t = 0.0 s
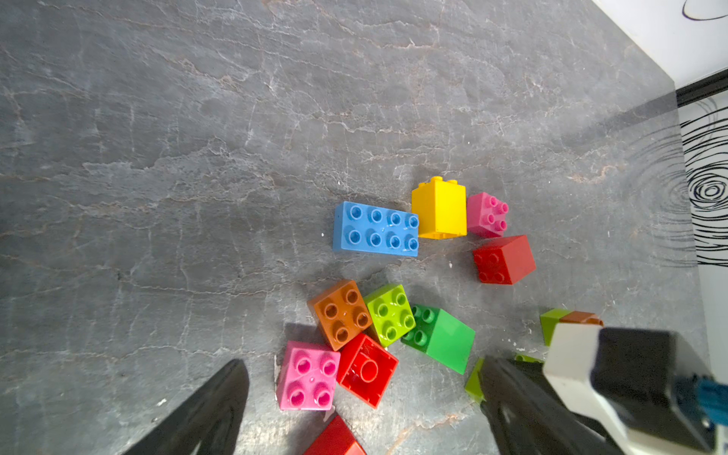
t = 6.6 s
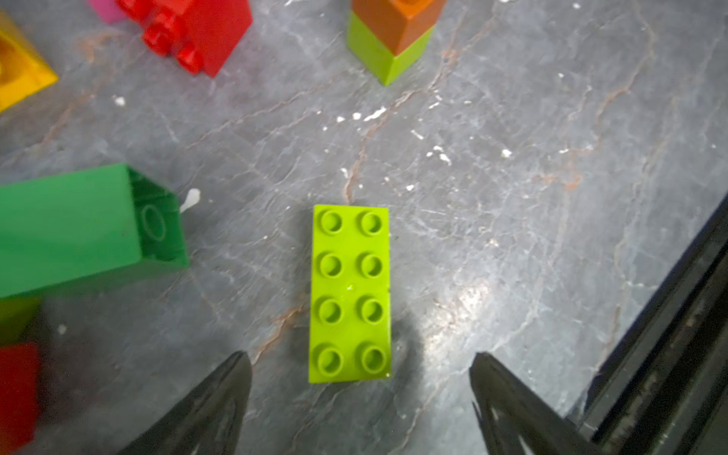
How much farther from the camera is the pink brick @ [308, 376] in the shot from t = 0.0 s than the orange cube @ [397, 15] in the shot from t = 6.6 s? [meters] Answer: 0.046 metres
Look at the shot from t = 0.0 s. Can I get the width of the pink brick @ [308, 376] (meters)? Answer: 0.034 metres
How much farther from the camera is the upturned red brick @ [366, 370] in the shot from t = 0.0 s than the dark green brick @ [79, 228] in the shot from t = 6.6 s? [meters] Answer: 0.092 metres
